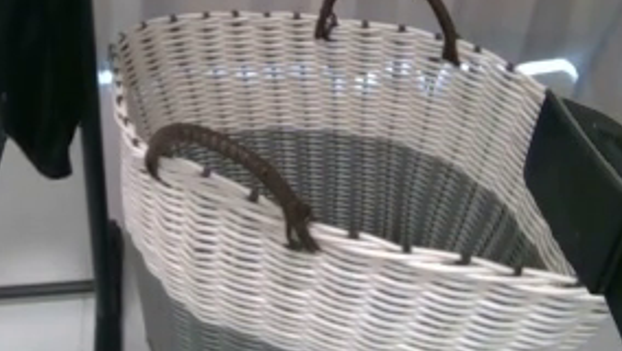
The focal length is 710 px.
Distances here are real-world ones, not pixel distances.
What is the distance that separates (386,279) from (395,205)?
348mm

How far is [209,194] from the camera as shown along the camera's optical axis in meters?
0.511

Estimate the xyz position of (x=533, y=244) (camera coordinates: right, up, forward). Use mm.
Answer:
(204, -63, 698)

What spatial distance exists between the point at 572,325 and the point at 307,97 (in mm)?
388

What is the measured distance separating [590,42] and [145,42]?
4.096 ft

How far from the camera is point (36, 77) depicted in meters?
0.617

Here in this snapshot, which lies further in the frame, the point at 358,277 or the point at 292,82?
the point at 292,82

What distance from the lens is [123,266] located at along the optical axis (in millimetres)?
1019

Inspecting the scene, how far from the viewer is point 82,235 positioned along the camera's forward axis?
1.078 meters

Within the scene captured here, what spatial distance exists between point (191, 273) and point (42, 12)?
0.258 m

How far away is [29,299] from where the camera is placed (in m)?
0.960

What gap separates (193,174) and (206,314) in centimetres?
13.5

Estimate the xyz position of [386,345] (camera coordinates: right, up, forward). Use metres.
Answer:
(0.052, -0.123, 0.535)

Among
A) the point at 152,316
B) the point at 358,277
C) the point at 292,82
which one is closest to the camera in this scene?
the point at 358,277

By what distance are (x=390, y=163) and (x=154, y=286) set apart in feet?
1.040

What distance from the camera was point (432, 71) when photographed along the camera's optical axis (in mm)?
731

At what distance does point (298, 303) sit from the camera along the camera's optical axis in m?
0.534

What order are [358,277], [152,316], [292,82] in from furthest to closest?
[292,82]
[152,316]
[358,277]

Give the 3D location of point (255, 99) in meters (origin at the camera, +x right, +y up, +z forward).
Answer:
(-0.066, 0.087, 0.806)

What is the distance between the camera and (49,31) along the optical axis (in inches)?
23.50

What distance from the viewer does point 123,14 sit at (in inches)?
53.93

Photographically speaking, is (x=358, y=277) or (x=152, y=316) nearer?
(x=358, y=277)
